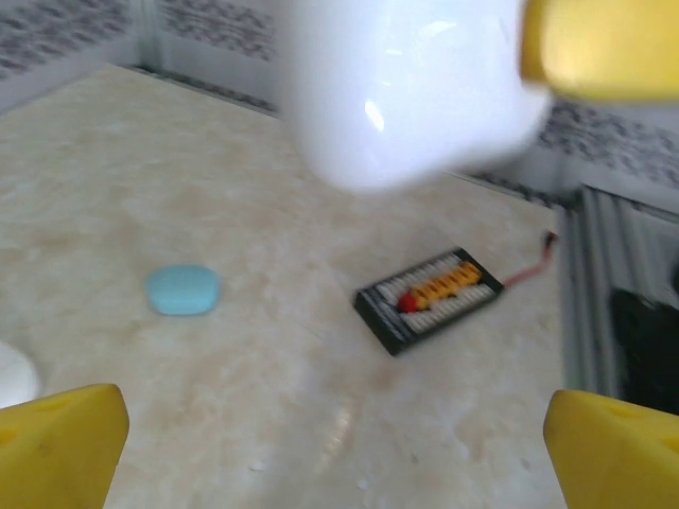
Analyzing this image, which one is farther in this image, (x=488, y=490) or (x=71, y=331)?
(x=71, y=331)

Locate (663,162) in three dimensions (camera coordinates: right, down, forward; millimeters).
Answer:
(443, -127, 552)

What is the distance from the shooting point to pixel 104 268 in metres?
0.381

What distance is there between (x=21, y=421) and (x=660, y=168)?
712mm

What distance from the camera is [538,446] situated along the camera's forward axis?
12.77 inches

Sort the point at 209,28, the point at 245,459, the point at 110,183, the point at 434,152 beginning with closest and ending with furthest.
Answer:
the point at 434,152 → the point at 245,459 → the point at 110,183 → the point at 209,28

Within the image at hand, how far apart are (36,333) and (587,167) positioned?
68.0 cm

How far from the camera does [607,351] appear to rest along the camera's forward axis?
15.85 inches

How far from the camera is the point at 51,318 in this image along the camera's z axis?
1.108ft

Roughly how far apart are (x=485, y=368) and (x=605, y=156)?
1.304 ft

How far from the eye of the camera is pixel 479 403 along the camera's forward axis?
34.3 centimetres

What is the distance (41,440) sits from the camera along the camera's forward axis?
67 millimetres

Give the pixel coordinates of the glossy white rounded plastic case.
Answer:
[407, 90]

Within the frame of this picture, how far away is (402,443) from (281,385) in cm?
10.2

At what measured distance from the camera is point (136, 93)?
1.980ft

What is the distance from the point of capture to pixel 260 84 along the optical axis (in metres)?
0.689

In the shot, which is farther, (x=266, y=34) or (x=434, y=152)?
(x=266, y=34)

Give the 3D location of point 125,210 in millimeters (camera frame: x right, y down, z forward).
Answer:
(-217, -50, 437)
